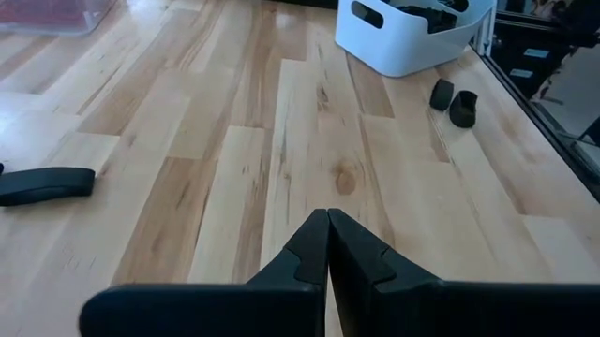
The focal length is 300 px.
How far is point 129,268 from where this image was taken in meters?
0.19

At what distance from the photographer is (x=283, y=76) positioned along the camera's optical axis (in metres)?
0.36

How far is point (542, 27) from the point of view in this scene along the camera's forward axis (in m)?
0.57

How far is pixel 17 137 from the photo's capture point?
9.68 inches

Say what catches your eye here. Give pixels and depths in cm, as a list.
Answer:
- table (309, 122): 31.1 cm

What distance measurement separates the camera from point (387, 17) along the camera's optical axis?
1.147ft

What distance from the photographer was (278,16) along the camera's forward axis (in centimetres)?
48.3

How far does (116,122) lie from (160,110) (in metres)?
0.04

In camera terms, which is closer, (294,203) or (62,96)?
(294,203)

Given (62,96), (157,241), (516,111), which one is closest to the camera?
(157,241)

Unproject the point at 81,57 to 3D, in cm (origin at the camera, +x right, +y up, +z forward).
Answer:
(-24.5, 12.6, 33.4)

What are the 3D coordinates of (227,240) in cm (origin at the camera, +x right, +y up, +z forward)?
(-5.2, -4.8, 21.1)

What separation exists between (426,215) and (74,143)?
0.30 m

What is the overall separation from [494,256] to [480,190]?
69 mm

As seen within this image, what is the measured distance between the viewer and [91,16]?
1.204ft

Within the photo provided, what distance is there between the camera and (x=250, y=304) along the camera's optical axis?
0.04 m

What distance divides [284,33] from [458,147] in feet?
0.96

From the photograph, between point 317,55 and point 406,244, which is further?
point 317,55
